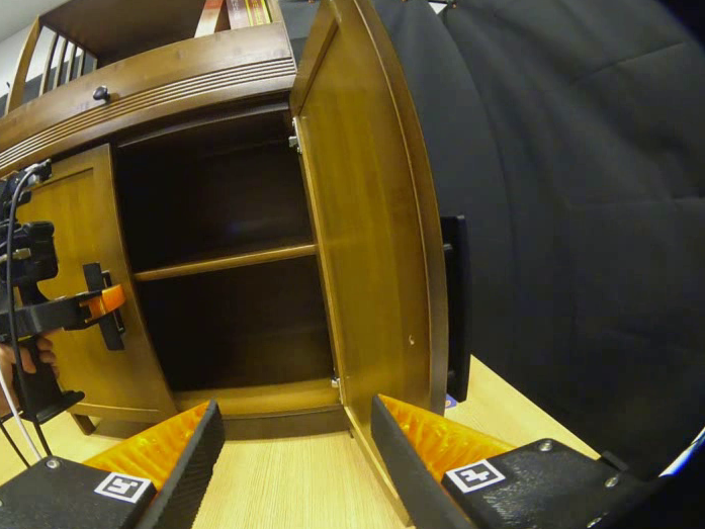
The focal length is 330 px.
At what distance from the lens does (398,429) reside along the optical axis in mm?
111

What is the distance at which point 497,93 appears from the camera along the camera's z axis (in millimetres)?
860

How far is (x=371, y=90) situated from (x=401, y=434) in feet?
0.57

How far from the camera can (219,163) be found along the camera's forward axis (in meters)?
0.73

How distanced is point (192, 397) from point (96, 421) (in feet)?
1.04

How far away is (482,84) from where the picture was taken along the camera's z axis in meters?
0.89

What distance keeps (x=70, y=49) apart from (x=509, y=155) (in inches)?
55.43

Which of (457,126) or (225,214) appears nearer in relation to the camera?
(225,214)

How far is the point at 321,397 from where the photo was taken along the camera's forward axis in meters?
0.50

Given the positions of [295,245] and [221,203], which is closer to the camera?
[295,245]

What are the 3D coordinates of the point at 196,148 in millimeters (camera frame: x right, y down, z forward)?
(-274, -242, 501)

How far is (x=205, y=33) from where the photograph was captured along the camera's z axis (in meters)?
0.46

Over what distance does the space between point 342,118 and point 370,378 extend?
0.790 feet

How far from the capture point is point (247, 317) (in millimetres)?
820

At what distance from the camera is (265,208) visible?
77.1cm

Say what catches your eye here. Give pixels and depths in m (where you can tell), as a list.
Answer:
- light wooden floor (288, 507)
- small knob (100, 93): 0.296 m

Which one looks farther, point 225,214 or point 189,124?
point 225,214

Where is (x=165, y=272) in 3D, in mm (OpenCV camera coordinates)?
(-260, 15, 398)
